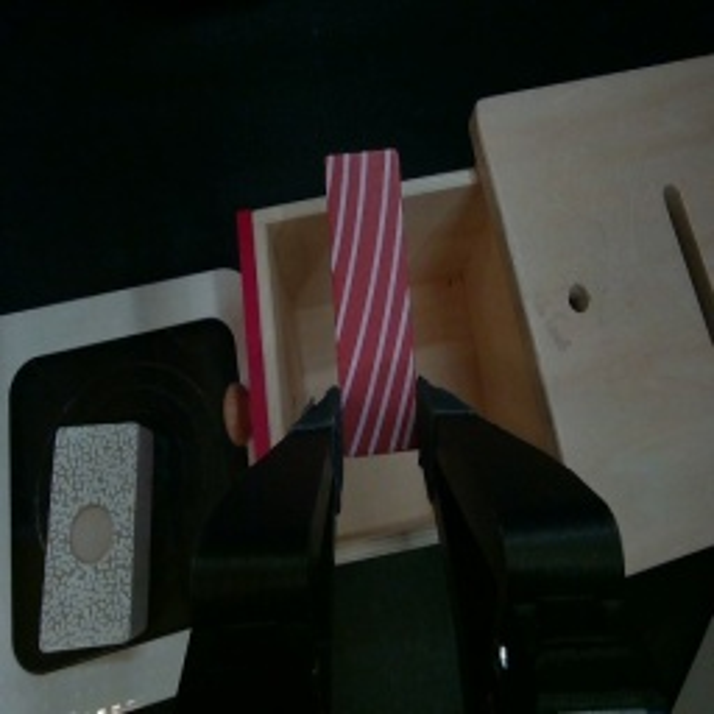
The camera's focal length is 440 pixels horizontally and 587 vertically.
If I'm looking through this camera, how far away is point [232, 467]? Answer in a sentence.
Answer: It's roughly 0.249 m from the lens.
